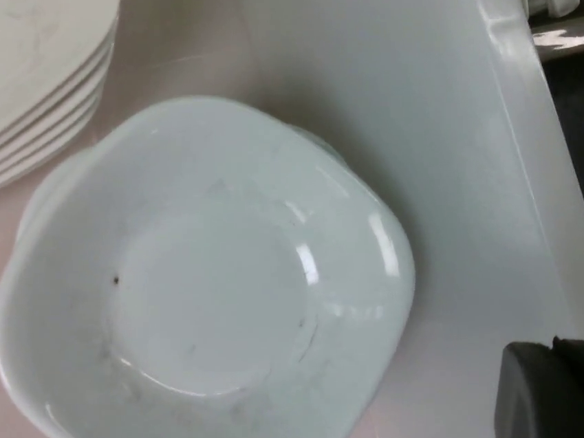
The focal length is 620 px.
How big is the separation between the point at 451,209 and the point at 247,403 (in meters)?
0.099

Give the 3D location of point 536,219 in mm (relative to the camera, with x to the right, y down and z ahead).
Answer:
(71, 0, 179)

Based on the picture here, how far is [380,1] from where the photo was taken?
212 mm

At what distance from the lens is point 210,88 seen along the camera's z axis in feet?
0.955

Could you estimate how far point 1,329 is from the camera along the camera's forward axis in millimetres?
185

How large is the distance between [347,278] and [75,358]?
9.5 centimetres

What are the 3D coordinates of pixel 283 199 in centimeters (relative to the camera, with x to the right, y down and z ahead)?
(-0.3, -0.7, 22.5)

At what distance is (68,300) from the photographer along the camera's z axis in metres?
0.202

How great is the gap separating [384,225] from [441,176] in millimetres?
26

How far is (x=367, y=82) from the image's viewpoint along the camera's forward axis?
235 mm

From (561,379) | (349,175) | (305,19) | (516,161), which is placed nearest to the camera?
(561,379)

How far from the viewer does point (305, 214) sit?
0.225 meters

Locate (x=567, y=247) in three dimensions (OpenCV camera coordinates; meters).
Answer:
(0.080, 0.008, 0.178)

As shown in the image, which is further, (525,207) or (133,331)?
(133,331)

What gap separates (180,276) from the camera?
22.7cm

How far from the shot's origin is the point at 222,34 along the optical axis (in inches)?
11.62

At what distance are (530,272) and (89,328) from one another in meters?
0.141

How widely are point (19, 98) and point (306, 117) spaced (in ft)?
0.404

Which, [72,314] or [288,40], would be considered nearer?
[72,314]

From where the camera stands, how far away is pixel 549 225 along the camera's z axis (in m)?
0.177

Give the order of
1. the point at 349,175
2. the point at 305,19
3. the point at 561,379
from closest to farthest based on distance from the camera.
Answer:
1. the point at 561,379
2. the point at 349,175
3. the point at 305,19

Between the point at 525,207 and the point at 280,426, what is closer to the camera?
the point at 525,207

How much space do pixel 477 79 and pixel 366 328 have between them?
95 millimetres
